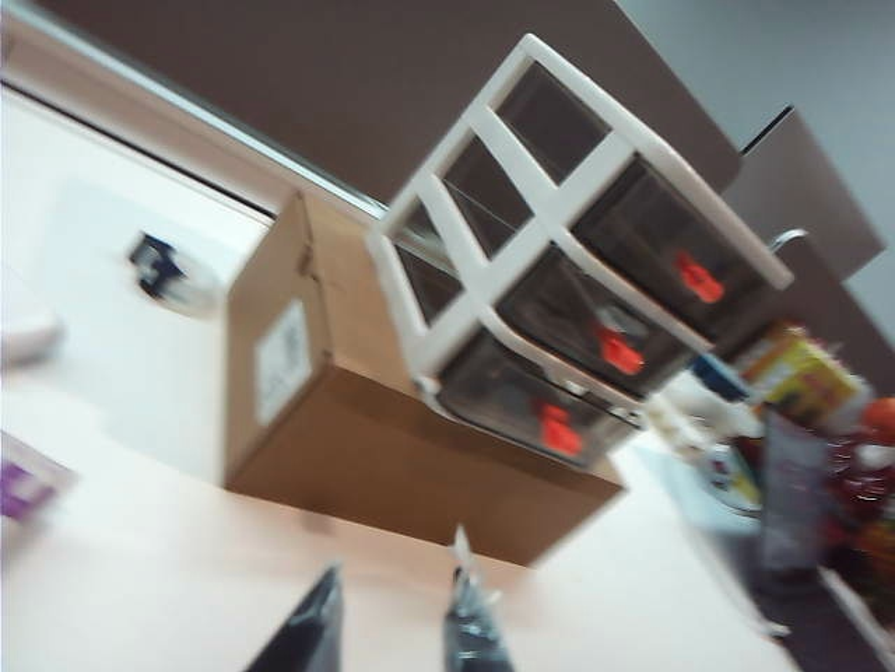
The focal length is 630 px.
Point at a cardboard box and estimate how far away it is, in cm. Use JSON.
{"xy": [330, 433], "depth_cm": 30.1}
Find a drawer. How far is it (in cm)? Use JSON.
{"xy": [495, 391], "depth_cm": 31.1}
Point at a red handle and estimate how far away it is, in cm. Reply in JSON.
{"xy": [697, 279], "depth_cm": 31.4}
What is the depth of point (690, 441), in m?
0.909
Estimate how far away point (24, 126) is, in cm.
41.2
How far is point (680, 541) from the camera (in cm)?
67.6
